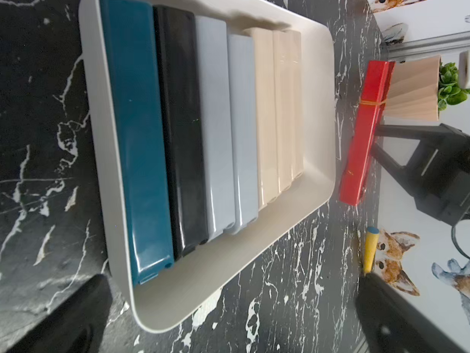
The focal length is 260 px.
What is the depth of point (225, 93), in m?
0.166
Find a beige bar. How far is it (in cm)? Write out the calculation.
Position in the image: (262, 38)
Edge pixels: (257, 28), (272, 200)
Apparent size = √((272 − 257)² + (200 − 28)²) = 173 px
Actual size ≈ 13.1 cm
Distance = focal length × actual size ÷ apparent size = 260 × 13.1 ÷ 173 = 19.7 cm
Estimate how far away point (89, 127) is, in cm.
14.3
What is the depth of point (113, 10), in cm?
11.4
